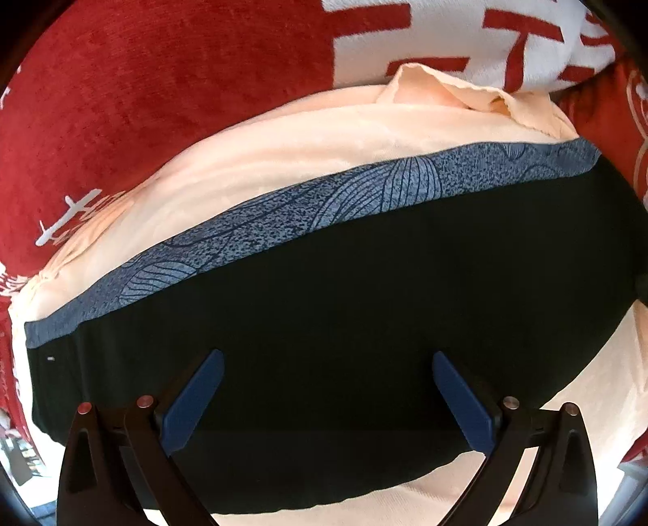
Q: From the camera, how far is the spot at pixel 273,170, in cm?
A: ~13.0 centimeters
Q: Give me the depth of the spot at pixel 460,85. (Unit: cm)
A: ~10.9 centimeters
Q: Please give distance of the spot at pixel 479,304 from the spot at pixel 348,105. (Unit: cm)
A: ~13.7 centimeters
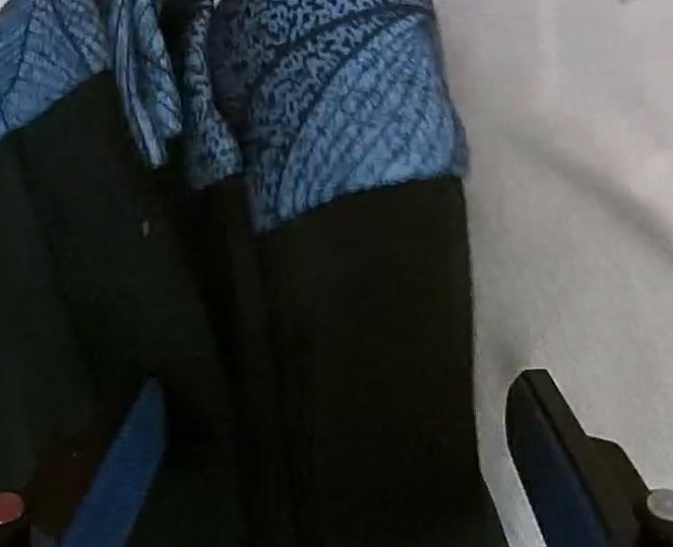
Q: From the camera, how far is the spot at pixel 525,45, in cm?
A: ~13.5 centimeters
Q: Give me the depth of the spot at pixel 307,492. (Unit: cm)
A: ~11.0 centimeters
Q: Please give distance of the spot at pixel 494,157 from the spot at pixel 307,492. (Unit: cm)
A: ~8.4 centimeters
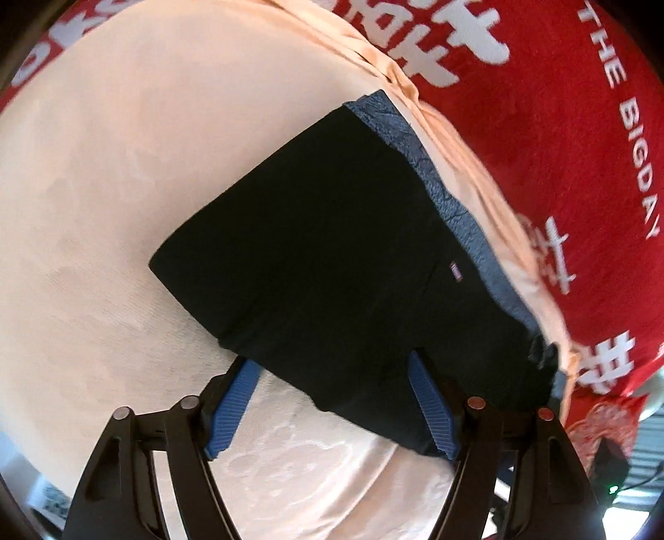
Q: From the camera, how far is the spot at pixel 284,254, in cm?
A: ~12.2 centimeters
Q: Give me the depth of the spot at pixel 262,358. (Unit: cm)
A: ~11.5 centimeters
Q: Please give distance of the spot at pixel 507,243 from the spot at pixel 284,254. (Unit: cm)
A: ~29.5 centimeters
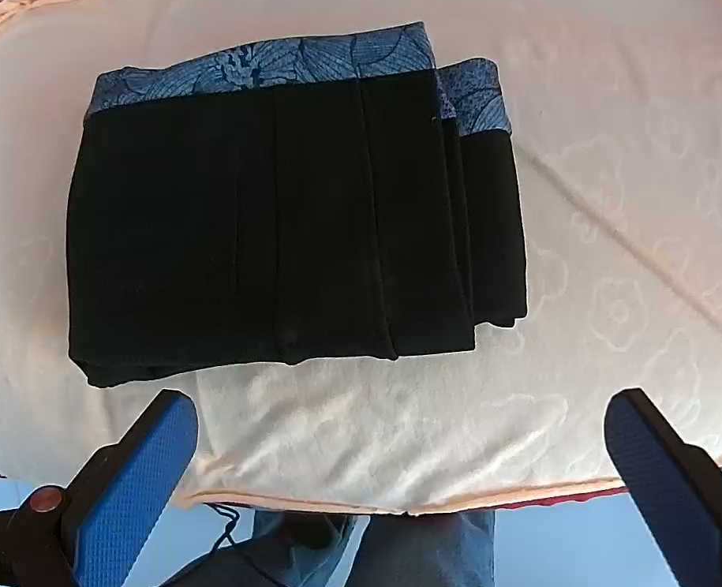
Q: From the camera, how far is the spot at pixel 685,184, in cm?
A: ~30.6 centimeters
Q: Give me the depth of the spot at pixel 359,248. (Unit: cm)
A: ~26.1 centimeters
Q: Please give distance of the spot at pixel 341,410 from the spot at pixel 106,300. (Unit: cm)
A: ~17.0 centimeters
